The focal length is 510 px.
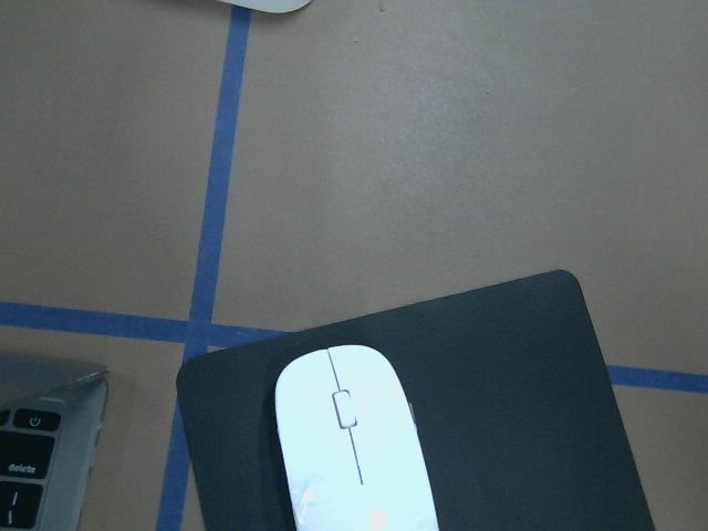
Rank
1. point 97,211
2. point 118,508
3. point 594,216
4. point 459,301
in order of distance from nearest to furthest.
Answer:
1. point 118,508
2. point 97,211
3. point 459,301
4. point 594,216

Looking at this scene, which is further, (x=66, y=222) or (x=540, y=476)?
(x=540, y=476)

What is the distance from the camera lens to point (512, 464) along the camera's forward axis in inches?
9.88

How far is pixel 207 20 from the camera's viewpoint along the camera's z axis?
262 millimetres

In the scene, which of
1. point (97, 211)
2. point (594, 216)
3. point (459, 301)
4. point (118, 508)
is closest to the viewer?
point (118, 508)

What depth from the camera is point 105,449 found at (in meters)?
0.22

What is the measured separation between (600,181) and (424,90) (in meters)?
0.11

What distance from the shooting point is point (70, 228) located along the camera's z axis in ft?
0.76

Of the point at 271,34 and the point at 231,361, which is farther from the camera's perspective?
the point at 271,34

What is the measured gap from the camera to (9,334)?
218mm

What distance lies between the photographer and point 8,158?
23.1 centimetres

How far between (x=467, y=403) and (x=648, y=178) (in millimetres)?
173

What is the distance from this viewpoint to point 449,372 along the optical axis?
0.25 meters

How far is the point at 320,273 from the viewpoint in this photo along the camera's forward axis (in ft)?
0.82

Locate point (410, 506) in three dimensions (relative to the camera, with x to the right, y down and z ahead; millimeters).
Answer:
(25, 103, 221)

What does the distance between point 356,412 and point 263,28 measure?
199mm

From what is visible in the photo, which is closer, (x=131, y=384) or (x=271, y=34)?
(x=131, y=384)

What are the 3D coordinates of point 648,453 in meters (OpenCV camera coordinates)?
(0.154, 0.097, 0.267)

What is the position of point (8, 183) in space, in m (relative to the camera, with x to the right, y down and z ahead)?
(-0.155, -0.038, 0.229)

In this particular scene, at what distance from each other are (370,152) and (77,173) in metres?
0.14

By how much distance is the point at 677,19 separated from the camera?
325mm

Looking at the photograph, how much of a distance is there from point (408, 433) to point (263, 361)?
0.07m

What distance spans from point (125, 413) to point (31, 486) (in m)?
0.04
